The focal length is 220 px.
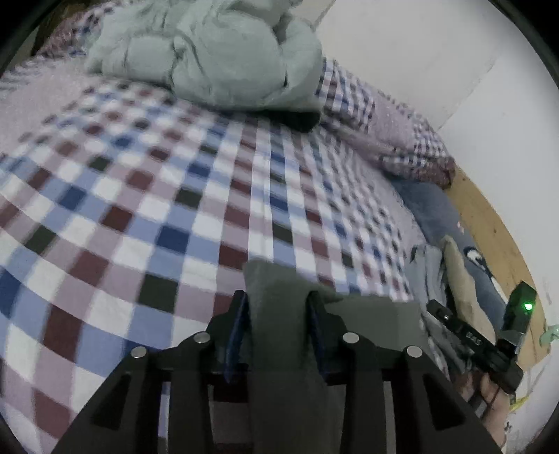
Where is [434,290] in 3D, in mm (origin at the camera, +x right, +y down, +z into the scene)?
(331, 100, 349)

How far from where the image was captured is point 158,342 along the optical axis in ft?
0.300

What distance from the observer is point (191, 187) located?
0.610ft

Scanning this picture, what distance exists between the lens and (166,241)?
0.463 ft

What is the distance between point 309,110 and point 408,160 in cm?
59.2

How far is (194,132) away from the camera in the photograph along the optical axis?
242 mm

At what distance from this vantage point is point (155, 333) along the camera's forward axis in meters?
0.095

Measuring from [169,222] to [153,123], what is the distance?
6.48 inches

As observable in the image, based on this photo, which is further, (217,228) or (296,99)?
(296,99)

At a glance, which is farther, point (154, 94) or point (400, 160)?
point (400, 160)

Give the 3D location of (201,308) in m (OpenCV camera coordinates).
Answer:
(-0.046, 0.041, 0.123)

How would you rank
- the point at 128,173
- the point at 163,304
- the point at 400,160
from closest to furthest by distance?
the point at 163,304
the point at 128,173
the point at 400,160

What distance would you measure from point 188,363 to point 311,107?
1.551ft

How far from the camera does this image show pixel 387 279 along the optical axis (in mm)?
308

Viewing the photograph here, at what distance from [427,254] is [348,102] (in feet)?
1.641

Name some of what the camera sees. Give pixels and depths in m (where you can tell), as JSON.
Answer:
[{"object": "pale green quilt", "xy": [217, 56]}, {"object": "checked sheet", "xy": [157, 196], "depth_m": 0.160}, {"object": "grey-green cloth", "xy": [276, 279], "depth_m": 0.126}]

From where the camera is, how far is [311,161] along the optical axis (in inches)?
14.85

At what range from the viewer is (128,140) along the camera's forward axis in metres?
0.174
